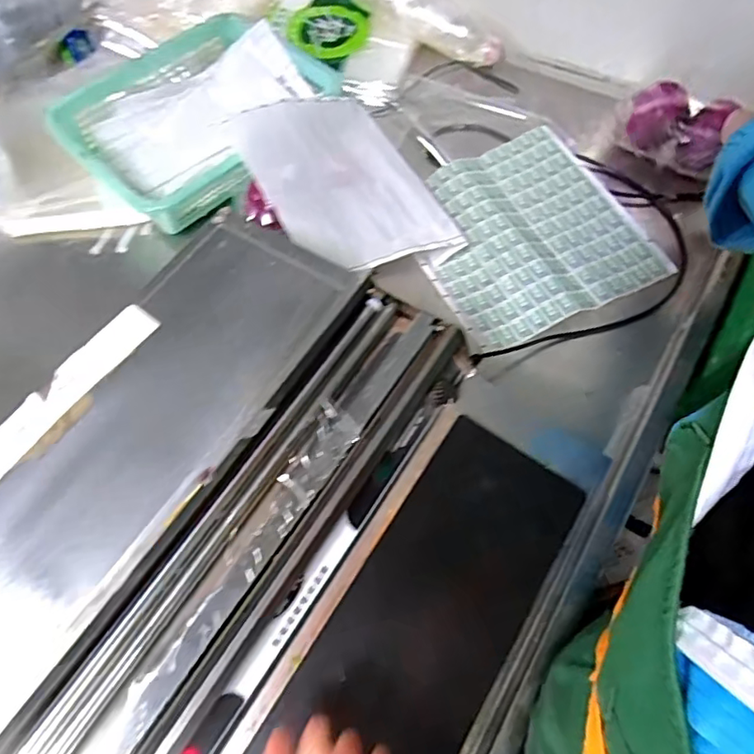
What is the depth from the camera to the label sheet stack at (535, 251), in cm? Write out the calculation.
Opposite edges: (437, 287), (620, 204)
Actual size parallel to the image plane ≈ 26.2 cm
Size in the image = √((620 - 437)² + (287 - 204)²) = 201 px
Focal length ≈ 560 px
Depth = focal length × actual size / size in the image = 560 × 26.2 / 201 = 73.0 cm
